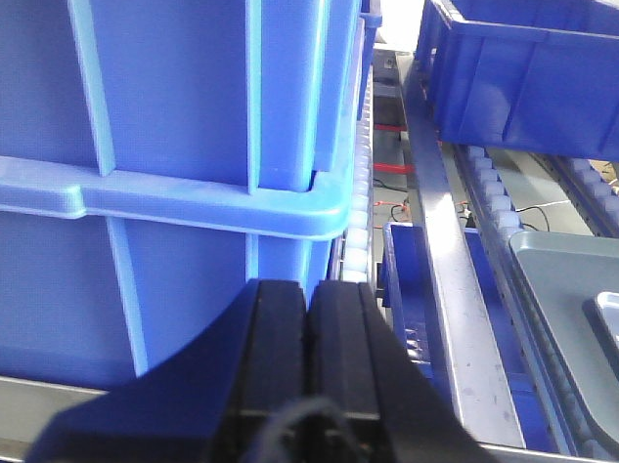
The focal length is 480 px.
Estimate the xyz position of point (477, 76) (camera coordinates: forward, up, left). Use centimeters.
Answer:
(62.7, 20.2, -21.8)

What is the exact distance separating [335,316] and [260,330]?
0.051 feet

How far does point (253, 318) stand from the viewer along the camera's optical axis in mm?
97

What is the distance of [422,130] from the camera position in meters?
0.732

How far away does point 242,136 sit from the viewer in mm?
208

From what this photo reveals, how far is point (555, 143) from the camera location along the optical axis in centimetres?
68.0

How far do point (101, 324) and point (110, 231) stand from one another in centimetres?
7.9

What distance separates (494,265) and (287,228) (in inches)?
13.24

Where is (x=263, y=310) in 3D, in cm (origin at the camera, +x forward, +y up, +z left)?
(10.1, -1.6, 1.0)

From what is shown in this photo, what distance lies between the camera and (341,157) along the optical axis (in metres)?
0.251

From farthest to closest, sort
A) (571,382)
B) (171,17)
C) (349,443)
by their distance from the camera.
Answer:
(571,382), (171,17), (349,443)

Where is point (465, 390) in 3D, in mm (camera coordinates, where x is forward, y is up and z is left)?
(327, -104, -103)

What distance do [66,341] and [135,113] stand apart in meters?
0.159

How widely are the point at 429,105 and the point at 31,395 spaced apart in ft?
2.275

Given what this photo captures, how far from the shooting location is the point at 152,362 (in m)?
0.303

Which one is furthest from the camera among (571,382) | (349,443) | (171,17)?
(571,382)

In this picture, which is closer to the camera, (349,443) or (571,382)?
(349,443)

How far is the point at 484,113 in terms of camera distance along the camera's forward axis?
2.162 ft

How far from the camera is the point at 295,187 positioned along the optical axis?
22.6 cm

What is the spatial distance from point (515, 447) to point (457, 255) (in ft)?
0.656

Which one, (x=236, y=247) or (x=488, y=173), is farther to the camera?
(x=488, y=173)

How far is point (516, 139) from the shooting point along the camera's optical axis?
0.682 metres

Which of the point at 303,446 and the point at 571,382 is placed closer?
the point at 303,446
